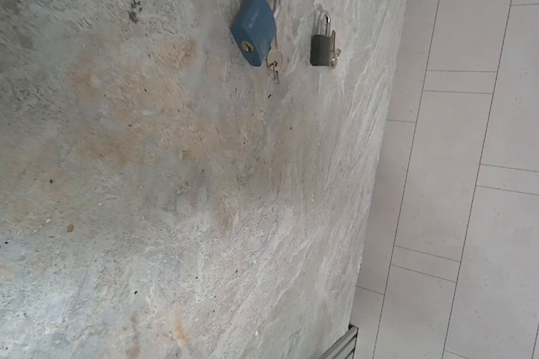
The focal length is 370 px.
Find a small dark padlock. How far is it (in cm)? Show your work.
Location: (323, 39)
Edges: (324, 66), (328, 13)
Size in the image = √((328 - 324)² + (66 - 13)²) = 53 px
Actual size ≈ 5.4 cm
Distance from the camera = focal length × actual size / size in the image = 370 × 5.4 / 53 = 37.7 cm
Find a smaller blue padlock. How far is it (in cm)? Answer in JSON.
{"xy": [254, 28], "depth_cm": 26.6}
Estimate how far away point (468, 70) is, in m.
0.696
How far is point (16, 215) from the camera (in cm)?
16.1
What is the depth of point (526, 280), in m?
0.639
